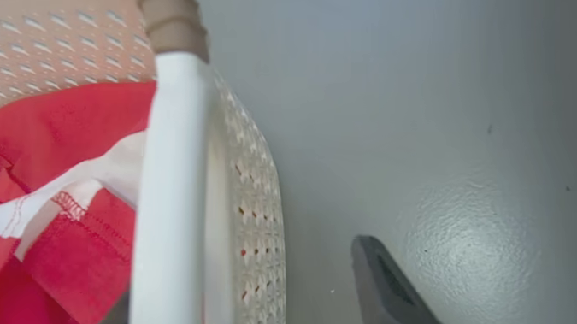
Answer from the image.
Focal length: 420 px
**Does the camera see the surface at (456, 167) from a shorter distance than the surface at (79, 193)? Reply YES or NO.**
NO

**How far from the camera would you say the surface at (391, 91) is? In inches, please. No need to be exact. Number only.**
8

**If I'm looking through this camera, how far away is the surface at (397, 205)? In inches, please. No need to be exact. Number only.**
8

**what depth is the surface at (438, 283) at
In inches, please. No need to be exact. Number only.**
7

**What's the depth of the surface at (250, 58) in this frame? In inches, please. No need to be exact. Number only.**
9

